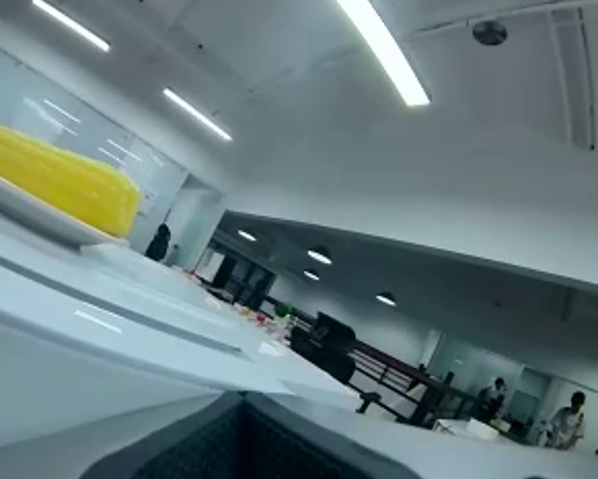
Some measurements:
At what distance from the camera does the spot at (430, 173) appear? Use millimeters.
3469mm
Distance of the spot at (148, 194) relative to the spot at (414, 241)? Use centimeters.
397.1cm
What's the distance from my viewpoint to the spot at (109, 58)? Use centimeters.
399.1cm
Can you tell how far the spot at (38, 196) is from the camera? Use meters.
0.145m
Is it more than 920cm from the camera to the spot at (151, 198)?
no
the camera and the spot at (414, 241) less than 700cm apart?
yes
